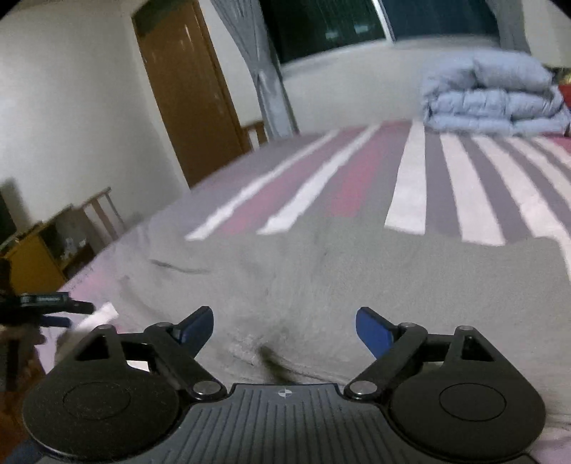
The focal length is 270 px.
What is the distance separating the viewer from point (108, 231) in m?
1.630

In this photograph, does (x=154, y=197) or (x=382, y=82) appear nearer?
(x=382, y=82)

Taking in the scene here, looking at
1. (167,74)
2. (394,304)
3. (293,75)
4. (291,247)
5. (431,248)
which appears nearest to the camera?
(394,304)

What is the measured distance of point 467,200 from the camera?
1.035 feet

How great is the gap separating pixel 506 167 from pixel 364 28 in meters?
1.517

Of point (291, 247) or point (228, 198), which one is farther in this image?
point (228, 198)

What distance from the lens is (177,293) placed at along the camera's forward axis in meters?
0.349

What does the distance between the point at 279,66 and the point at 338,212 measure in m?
1.702

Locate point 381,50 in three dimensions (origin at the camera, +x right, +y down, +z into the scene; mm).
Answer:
(587, -1233, 1228)

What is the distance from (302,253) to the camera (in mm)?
336

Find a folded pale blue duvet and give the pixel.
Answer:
(493, 96)

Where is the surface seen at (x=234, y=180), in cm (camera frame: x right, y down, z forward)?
(-17.1, -22.3, 83.5)

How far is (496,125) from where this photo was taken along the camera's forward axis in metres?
0.531

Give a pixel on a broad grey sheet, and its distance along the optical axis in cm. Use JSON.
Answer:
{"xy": [339, 271], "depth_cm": 27.9}

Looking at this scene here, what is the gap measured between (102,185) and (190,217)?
1694mm

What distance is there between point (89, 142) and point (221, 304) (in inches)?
85.21

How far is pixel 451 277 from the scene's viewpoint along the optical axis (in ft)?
0.714

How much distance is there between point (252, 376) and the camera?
19.3 centimetres

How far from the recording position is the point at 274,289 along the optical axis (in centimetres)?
28.7
